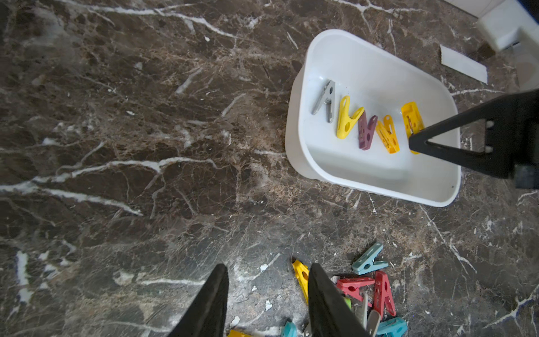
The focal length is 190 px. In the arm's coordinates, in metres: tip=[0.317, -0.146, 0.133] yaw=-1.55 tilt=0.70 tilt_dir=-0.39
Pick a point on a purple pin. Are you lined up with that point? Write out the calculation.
Purple pin: pixel (365, 129)
Where the gripper would land if it went straight down: (230, 235)
Offset right in the image ≈ 0.187 m
Offset up in the image ≈ 0.130 m
Image right, in the arm's axes = (cos(yaw), sin(yaw)) = (cos(-1.55), sin(-1.55)) = (0.021, -1.000)
Image up, in the arm's axes = (-sin(yaw), cos(yaw)) = (1.000, 0.021)
Move = offset right × image right + offset up × image up = 0.187 × (0.021, -1.000) + 0.130 × (1.000, 0.021) = (0.134, -0.184) m
Target = tip + move = (0.317, -0.146) + (0.134, -0.184) = (0.451, -0.330) m
Distance to move = √(0.134² + (-0.184)²) = 0.228 m
Lined up (within 0.02 m)? 0.228 ≥ 0.02, so no
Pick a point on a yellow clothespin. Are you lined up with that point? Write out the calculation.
Yellow clothespin: pixel (412, 118)
Where the gripper would land if it went straight down: (230, 235)
Offset right in the image ≈ 0.193 m
Offset up in the image ≈ 0.122 m
Image right, in the arm's axes = (cos(yaw), sin(yaw)) = (cos(-1.55), sin(-1.55)) = (0.021, -1.000)
Image up, in the arm's axes = (-sin(yaw), cos(yaw)) = (1.000, 0.021)
Move = offset right × image right + offset up × image up = 0.193 × (0.021, -1.000) + 0.122 × (1.000, 0.021) = (0.126, -0.190) m
Target = tip + move = (0.317, -0.146) + (0.126, -0.190) = (0.443, -0.336) m
Distance to move = √(0.126² + (-0.190)²) = 0.228 m
Lined up (within 0.02 m)? 0.228 ≥ 0.02, so no
